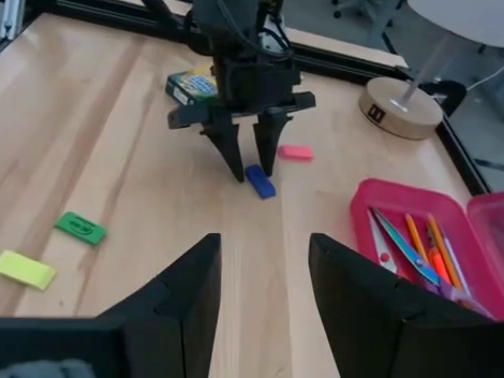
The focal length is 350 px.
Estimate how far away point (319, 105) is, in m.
0.591
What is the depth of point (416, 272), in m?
0.387
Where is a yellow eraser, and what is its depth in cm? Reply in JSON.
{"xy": [28, 271], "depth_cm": 29.7}
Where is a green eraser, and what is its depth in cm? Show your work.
Pixel: (75, 226)
Edge pixels: (60, 218), (102, 238)
Size in pixels = sqrt((102 - 60)**2 + (238 - 218)**2) = 47 px
Real size ~ 4.6 cm
Distance = focal length * real size / size in pixels = 350 * 4.6 / 47 = 34.3 cm
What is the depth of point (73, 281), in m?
0.306
